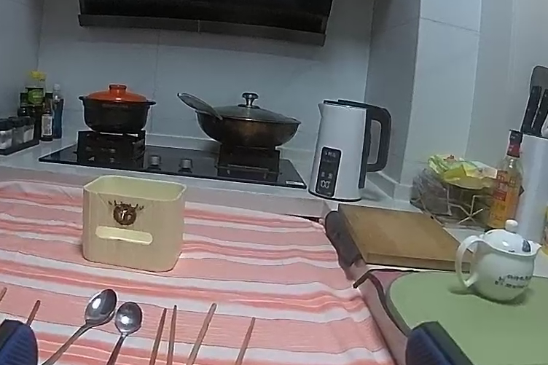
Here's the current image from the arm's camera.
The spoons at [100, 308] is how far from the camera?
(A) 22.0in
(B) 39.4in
(A)
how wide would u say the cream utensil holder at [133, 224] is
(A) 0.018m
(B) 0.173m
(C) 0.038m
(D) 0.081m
(B)
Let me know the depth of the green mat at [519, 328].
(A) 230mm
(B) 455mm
(B)
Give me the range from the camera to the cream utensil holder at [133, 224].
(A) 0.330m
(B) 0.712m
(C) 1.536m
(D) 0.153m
(B)
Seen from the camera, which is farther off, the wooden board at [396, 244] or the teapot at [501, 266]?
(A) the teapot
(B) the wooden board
(B)
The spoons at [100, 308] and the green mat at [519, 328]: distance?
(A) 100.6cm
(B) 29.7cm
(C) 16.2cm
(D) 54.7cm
(D)
